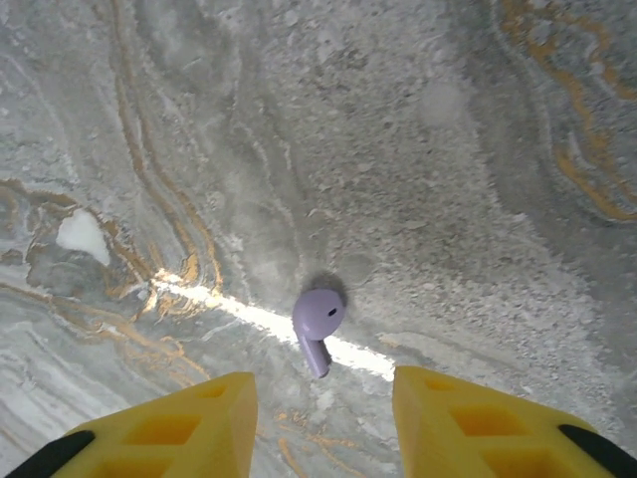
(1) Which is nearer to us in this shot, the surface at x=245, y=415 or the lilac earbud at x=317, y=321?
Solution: The surface at x=245, y=415 is nearer.
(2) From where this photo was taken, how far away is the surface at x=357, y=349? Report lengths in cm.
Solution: Roughly 13.3 cm.
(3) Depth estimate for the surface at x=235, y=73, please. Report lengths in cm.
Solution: 11.4 cm.
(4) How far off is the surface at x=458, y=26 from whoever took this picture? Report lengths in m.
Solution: About 0.101 m from the camera.
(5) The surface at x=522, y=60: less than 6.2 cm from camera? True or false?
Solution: false
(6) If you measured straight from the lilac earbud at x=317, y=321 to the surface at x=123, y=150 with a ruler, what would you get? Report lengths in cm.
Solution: Best guess: 8.5 cm.
